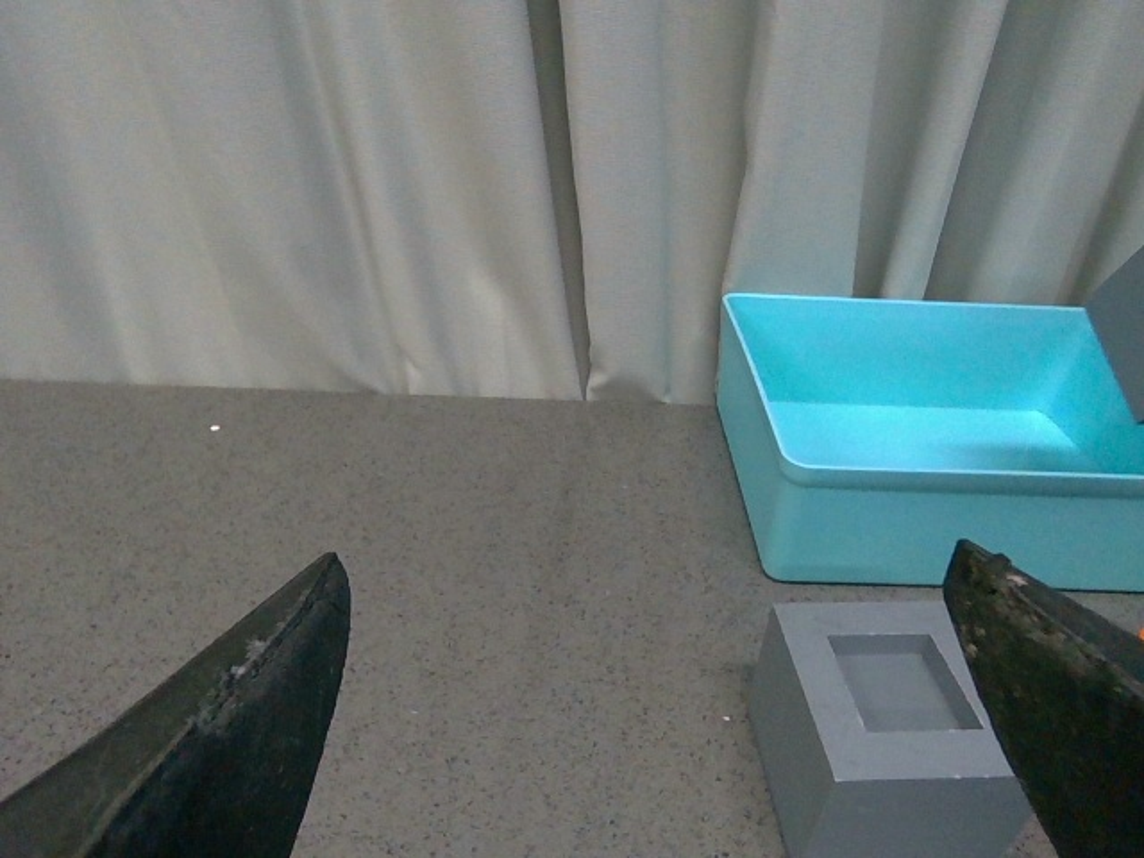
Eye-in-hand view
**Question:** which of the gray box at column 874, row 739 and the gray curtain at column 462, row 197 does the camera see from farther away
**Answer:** the gray curtain

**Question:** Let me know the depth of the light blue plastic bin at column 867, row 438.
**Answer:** 608 mm

